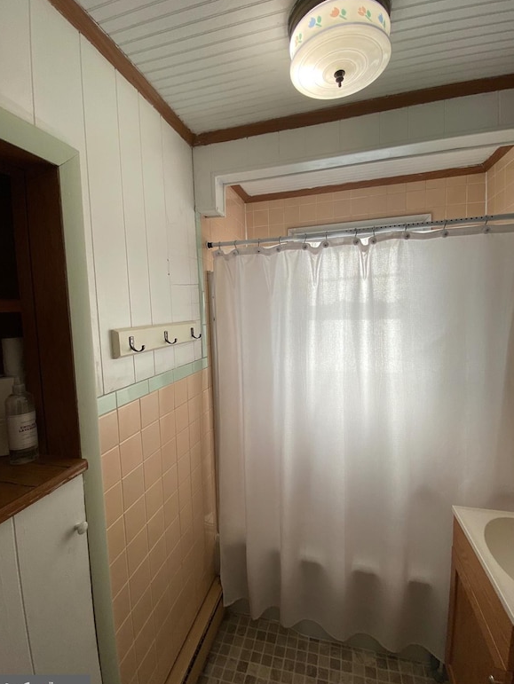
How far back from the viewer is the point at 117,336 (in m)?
0.89

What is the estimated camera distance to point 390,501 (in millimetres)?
1331

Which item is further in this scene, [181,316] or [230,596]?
[230,596]

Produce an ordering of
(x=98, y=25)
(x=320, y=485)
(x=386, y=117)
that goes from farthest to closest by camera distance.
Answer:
1. (x=320, y=485)
2. (x=386, y=117)
3. (x=98, y=25)

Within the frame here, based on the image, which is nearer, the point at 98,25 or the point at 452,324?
the point at 98,25

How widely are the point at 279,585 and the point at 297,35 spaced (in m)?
2.15

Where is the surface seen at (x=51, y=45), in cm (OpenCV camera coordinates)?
(-50, -72, 71)

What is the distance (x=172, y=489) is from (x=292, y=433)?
0.56 metres

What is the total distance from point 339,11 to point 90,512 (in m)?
1.38

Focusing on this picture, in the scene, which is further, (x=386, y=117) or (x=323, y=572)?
(x=323, y=572)

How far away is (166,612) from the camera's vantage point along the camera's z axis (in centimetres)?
118

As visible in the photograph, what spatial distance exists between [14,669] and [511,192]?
8.07ft

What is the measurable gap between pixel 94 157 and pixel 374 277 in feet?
3.51

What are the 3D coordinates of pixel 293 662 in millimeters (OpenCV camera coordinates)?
(159, 1425, 1380)

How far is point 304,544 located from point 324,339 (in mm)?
986

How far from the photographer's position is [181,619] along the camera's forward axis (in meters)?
1.29

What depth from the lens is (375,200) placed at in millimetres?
2019

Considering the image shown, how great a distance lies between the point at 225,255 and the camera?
1.43 metres

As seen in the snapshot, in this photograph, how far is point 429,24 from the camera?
0.86 meters

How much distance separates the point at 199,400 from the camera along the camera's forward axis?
57.1 inches

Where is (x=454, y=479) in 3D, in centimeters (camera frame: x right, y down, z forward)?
(80, 56, 126)

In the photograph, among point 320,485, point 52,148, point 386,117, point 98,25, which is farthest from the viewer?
point 320,485

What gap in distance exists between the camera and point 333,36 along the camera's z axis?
0.72m
